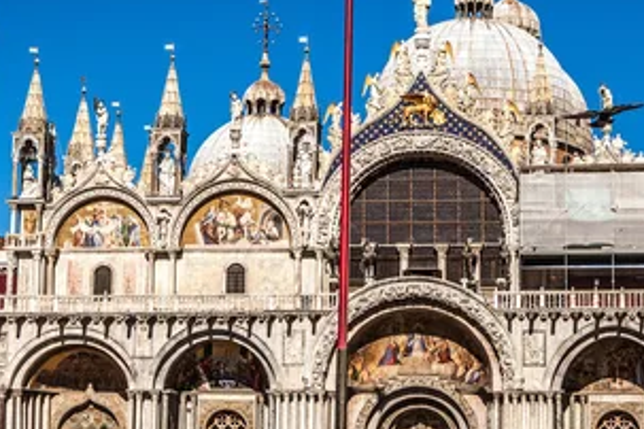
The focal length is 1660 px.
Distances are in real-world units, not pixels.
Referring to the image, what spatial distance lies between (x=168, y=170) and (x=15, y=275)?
6.00 meters

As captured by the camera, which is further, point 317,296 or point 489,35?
point 489,35

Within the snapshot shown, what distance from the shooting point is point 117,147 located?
187 ft

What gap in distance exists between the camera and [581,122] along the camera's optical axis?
66.2 metres

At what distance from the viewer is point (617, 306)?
162 feet

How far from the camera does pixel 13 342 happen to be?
2072 inches

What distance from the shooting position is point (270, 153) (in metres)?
73.7

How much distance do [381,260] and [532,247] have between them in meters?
5.02

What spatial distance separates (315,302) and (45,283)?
9555 millimetres

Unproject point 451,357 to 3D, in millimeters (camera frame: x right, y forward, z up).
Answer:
(3980, 51093, -4409)

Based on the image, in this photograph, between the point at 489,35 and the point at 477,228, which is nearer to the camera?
the point at 477,228

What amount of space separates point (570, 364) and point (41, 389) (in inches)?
657

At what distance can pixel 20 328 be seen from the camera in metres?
52.8

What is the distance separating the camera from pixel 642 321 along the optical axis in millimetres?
48909

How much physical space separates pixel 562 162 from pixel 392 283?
10.7 meters

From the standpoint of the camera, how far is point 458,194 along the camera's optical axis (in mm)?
53106

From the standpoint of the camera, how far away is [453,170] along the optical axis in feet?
174

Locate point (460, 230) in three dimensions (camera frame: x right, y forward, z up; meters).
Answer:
(4.41, 53.00, -0.51)

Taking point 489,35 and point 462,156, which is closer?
point 462,156

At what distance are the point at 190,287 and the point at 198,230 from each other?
1878 mm

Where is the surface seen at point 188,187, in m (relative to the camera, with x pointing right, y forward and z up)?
(-4.31, 54.23, 0.86)
